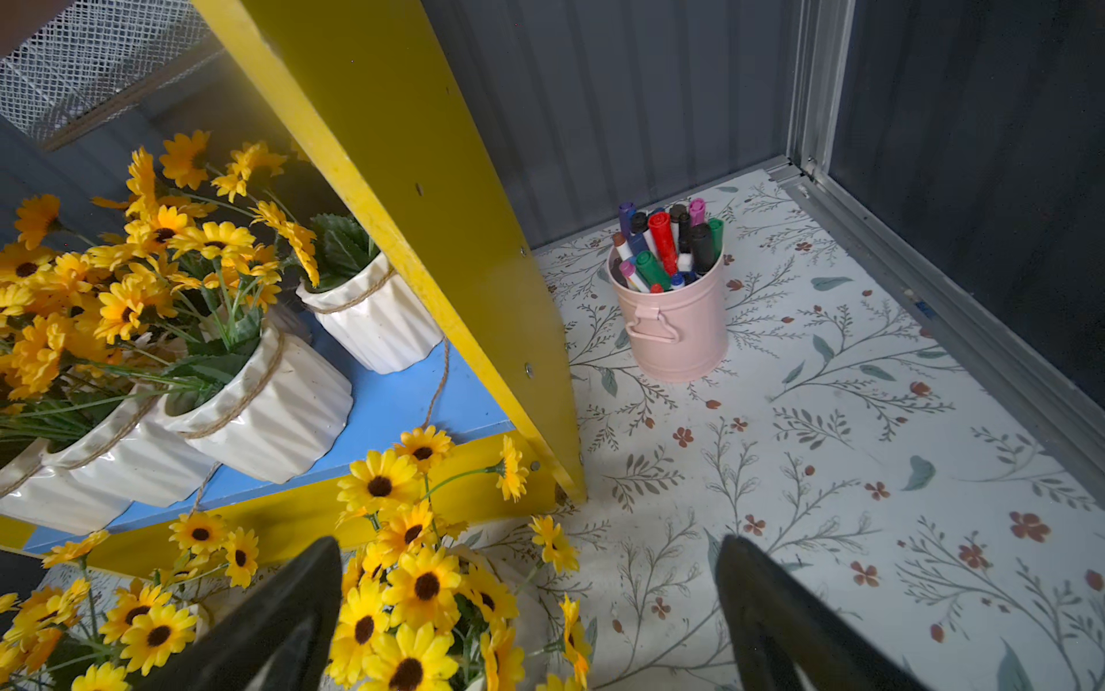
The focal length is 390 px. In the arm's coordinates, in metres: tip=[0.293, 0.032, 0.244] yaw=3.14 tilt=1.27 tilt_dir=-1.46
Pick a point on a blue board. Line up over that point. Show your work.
Blue board: pixel (389, 397)
Spot straight below the gripper: (668, 681)
Offset right in the picture ≈ -0.158 m
Offset up in the picture ≈ 0.151 m
Picture right, in the arm's axes = (cos(yaw), sin(yaw)) = (cos(3.14), sin(3.14)) = (-1.000, 0.002)
Picture up, in the arm's axes = (-sin(yaw), cos(yaw)) = (-0.002, -1.000)
Move = offset right × picture right + offset up × picture up = -0.158 × (-1.000, 0.002) + 0.151 × (-0.002, -1.000) = (0.158, -0.151) m
Target = tip + move = (0.293, 0.032) + (0.158, -0.151) = (0.451, -0.119) m
Distance to move = √(0.158² + (-0.151)²) = 0.219 m
Lined up already (within 0.02 m)? 0.219 ≥ 0.02, so no
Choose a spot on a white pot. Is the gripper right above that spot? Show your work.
White pot: pixel (270, 423)
Spot straight below the gripper: (668, 681)
Offset right in the picture ≈ -0.203 m
Offset up in the picture ≈ 0.110 m
Picture right, in the arm's axes = (cos(yaw), sin(yaw)) = (cos(3.14), sin(3.14)) = (-1.000, 0.002)
Picture up, in the arm's axes = (-sin(yaw), cos(yaw)) = (-0.002, -1.000)
Move = offset right × picture right + offset up × picture up = -0.203 × (-1.000, 0.002) + 0.110 × (-0.002, -1.000) = (0.203, -0.110) m
Target = tip + move = (0.293, 0.032) + (0.203, -0.110) = (0.496, -0.078) m
Distance to move = √(0.203² + (-0.110)²) = 0.231 m
Lined up (within 0.02 m)? 0.231 ≥ 0.02, so no
